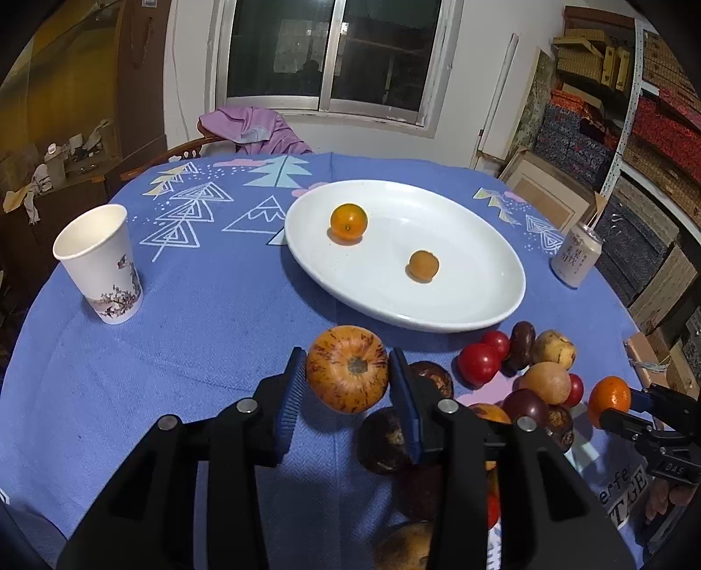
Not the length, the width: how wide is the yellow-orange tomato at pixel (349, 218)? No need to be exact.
Approx. 4cm.
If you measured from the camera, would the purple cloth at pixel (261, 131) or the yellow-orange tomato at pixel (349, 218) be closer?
The yellow-orange tomato.
